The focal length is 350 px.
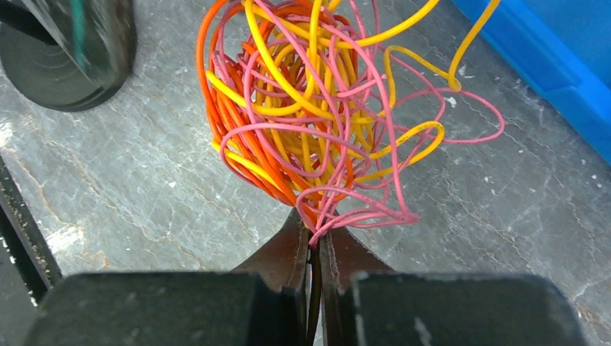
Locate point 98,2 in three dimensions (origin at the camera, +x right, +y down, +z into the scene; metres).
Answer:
(-0.046, -0.038, 0.079)

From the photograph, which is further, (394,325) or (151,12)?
(151,12)

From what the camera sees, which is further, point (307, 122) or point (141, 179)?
point (141, 179)

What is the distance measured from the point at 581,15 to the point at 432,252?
0.211m

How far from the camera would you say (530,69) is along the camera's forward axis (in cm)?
22.9

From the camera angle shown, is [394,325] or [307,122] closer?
[394,325]

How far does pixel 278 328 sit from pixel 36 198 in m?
0.351

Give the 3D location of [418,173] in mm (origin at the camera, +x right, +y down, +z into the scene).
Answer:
(88, 0, 271)

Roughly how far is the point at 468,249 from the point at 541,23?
6.39 inches

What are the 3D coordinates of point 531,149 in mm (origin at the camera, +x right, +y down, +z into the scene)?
(171, -18, 260)

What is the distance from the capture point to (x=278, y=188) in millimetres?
108

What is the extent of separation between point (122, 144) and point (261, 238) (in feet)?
0.470

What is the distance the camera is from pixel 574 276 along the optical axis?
10.08 inches

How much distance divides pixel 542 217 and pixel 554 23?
0.482 ft

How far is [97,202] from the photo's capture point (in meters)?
0.308

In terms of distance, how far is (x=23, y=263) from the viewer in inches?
12.53

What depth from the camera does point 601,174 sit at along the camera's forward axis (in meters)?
0.253

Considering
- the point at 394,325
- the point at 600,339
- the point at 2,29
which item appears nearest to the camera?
the point at 394,325

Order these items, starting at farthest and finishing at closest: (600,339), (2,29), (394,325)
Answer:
(2,29)
(600,339)
(394,325)

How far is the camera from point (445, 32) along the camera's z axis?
0.268m

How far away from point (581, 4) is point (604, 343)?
253 millimetres

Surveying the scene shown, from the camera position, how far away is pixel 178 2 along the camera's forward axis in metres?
0.298

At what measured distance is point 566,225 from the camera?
25.7cm
